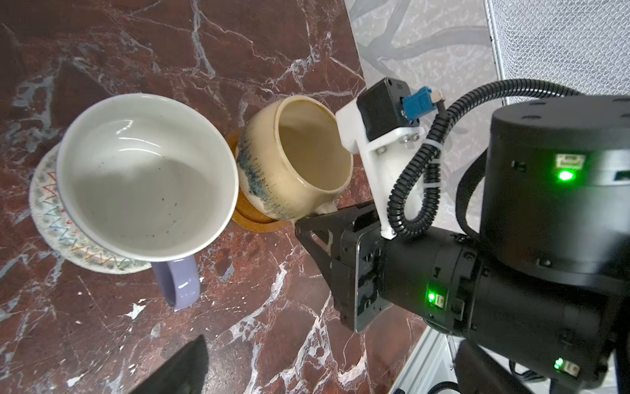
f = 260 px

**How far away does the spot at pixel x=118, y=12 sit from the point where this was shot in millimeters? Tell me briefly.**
About 230 mm from the camera.

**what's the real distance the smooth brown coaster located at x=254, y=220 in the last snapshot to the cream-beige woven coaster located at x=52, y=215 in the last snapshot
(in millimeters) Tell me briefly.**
~146 mm

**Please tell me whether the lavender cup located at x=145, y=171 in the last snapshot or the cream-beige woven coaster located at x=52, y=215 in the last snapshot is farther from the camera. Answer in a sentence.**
The lavender cup lies farther out.

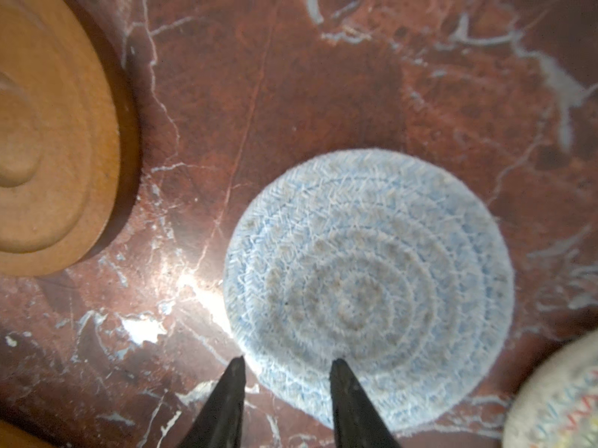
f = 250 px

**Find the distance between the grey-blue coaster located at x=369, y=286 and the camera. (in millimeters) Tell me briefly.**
Close to 94 mm.

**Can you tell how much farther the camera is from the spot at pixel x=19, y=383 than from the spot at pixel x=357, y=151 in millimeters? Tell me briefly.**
About 44 mm further away.

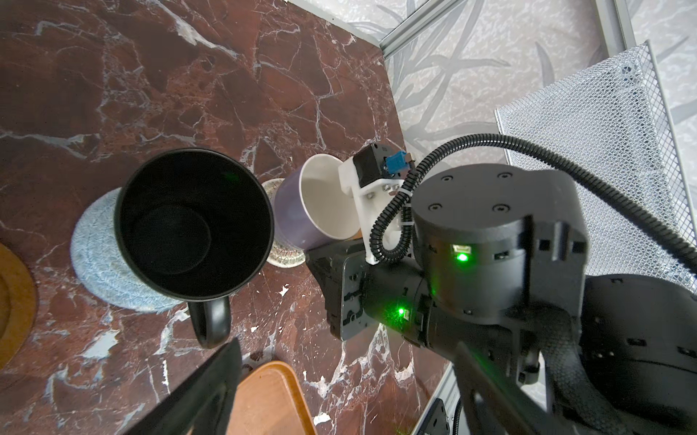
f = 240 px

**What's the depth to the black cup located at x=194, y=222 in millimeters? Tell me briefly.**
Around 231 mm.

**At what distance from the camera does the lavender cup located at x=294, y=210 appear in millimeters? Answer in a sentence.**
The depth is 238 mm.

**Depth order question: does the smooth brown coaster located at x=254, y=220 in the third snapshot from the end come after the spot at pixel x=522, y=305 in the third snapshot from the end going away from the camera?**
Yes

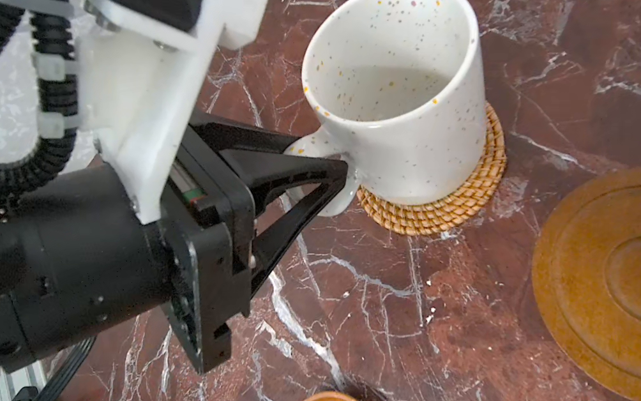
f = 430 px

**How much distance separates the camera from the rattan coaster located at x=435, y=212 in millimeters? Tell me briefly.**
Estimated at 278 mm.

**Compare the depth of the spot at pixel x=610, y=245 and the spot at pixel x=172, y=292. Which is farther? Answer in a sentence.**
The spot at pixel x=610, y=245 is further away.

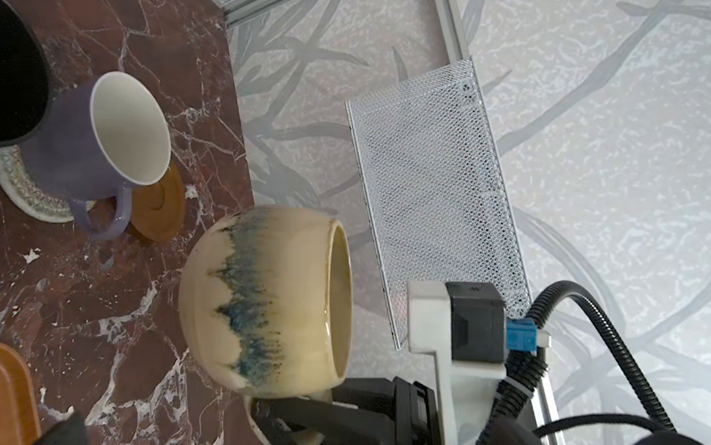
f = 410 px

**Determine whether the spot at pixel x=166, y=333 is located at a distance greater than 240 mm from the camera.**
Yes

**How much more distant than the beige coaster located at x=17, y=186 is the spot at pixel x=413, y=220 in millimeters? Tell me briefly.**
Roughly 406 mm.

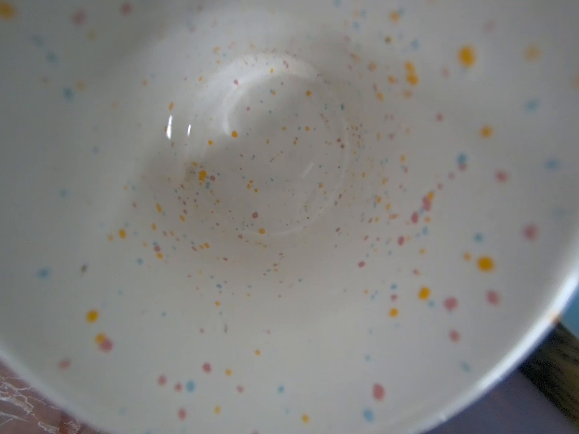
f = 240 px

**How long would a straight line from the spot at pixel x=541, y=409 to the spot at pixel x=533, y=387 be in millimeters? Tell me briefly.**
approx 13 mm

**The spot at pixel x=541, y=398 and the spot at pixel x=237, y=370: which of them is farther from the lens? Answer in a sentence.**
The spot at pixel x=541, y=398 is further away.

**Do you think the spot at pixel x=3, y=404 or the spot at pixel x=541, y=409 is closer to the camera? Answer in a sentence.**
Pretty sure it's the spot at pixel x=541, y=409.

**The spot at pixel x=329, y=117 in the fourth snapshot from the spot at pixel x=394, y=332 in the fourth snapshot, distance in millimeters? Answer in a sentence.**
I'd say 142 mm.

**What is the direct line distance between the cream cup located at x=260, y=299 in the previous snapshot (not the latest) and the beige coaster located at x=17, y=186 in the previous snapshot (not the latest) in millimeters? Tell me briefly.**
About 248 mm, straight-line.

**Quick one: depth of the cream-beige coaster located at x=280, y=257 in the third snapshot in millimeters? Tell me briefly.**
About 295 mm.

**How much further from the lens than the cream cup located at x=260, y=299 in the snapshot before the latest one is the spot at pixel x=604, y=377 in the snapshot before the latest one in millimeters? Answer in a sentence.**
The spot at pixel x=604, y=377 in the snapshot before the latest one is farther by 456 mm.

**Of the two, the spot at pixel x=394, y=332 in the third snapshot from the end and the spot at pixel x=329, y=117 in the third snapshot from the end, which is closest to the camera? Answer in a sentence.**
That would be the spot at pixel x=329, y=117 in the third snapshot from the end.

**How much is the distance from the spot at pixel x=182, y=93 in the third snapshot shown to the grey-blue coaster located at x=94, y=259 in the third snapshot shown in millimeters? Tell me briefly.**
About 167 mm, straight-line.

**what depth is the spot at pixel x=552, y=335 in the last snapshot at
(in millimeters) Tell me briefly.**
Approximately 96 mm.

